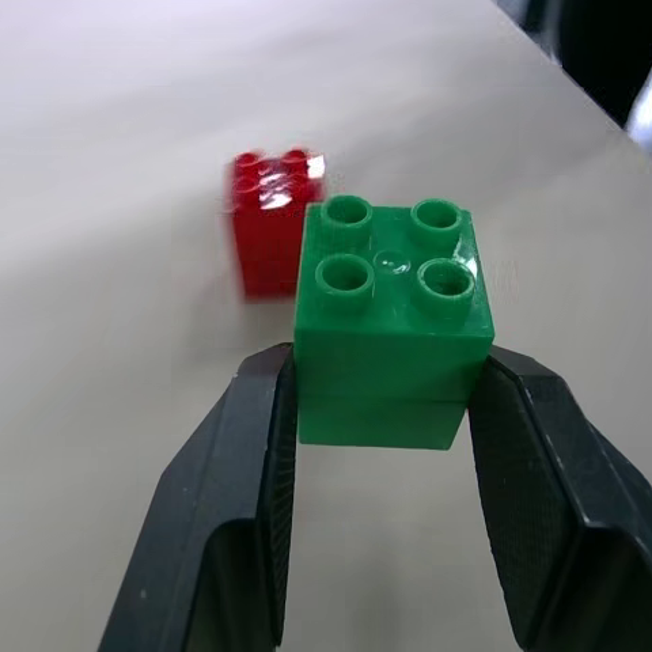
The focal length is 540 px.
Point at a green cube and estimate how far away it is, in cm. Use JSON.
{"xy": [391, 319], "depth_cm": 8.8}
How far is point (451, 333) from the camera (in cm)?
8.6
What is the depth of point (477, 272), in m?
0.094
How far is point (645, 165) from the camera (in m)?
0.237
